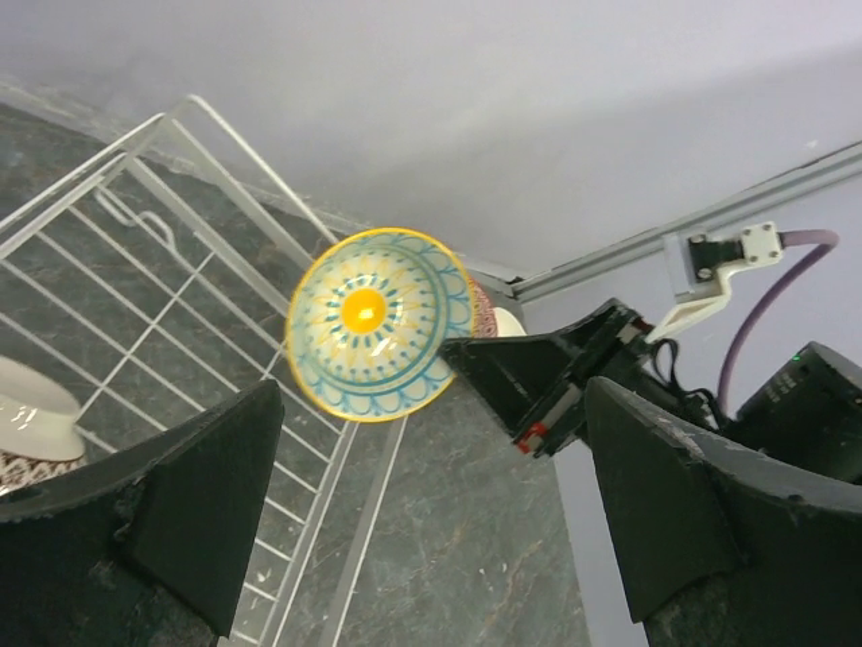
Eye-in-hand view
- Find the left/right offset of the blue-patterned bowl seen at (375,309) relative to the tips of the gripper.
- Best guess: 1.6 inches left.
